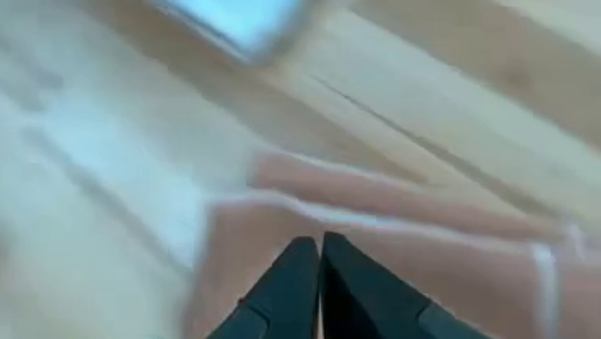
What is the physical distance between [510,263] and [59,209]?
9.39 inches

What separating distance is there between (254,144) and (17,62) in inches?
6.73

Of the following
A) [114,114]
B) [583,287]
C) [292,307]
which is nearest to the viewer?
[292,307]

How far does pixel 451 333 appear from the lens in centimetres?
6.6

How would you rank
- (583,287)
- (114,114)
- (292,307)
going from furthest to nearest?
(114,114)
(583,287)
(292,307)

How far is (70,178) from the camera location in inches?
11.65

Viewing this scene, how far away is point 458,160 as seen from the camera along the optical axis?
254mm

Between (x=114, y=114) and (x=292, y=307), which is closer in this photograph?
(x=292, y=307)

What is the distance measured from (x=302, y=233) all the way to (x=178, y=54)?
0.128 meters

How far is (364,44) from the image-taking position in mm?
276

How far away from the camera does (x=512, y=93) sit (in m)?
0.256

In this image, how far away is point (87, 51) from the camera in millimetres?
312

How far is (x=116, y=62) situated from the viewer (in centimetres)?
30.6

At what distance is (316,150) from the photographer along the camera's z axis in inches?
10.59

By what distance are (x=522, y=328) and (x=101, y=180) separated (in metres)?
0.225

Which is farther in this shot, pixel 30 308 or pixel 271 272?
pixel 30 308

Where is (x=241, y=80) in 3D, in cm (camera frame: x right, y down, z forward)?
(-3.3, -4.8, 28.6)

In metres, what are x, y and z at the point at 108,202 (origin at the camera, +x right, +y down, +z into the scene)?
(-0.108, 0.019, 0.287)

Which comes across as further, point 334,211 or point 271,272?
point 334,211

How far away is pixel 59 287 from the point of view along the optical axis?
0.282 metres

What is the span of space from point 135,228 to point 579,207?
0.217 m

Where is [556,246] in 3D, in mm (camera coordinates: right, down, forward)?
(112, 34, 237)

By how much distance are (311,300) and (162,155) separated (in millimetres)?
227
